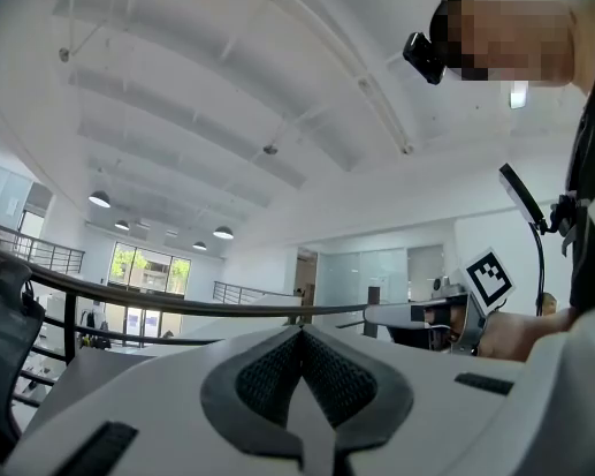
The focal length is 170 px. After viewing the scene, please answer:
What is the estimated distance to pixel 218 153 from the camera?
3.74m

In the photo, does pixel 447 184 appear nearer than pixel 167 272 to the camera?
Yes

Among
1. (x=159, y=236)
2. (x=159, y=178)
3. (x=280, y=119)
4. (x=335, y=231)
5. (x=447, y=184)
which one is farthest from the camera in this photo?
(x=159, y=236)

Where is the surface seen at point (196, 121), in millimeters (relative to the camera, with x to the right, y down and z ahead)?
(-2057, -2344, 2868)

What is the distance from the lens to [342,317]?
486.9 centimetres

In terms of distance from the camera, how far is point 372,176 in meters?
3.16

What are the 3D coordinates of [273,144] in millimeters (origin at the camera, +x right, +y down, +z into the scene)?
(-368, -1393, 2407)

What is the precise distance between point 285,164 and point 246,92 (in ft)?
6.57

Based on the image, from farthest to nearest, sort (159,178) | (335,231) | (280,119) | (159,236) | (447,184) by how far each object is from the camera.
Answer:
1. (159,236)
2. (159,178)
3. (335,231)
4. (280,119)
5. (447,184)

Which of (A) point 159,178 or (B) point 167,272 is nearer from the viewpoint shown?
(A) point 159,178

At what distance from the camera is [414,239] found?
3906 mm

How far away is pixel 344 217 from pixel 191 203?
5.10 m

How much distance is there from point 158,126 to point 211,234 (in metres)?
5.52

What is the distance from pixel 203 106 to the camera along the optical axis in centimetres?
255.0

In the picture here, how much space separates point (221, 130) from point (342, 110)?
2.42 meters

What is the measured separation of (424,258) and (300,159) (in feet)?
13.15

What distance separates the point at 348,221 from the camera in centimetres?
332.8

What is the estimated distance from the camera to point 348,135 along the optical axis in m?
2.85

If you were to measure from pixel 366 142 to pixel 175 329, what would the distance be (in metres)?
10.87

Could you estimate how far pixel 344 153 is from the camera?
3.32 metres

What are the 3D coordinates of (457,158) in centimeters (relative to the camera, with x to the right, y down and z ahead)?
(259.3, -131.6, 205.9)

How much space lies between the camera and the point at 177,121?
2.67 meters
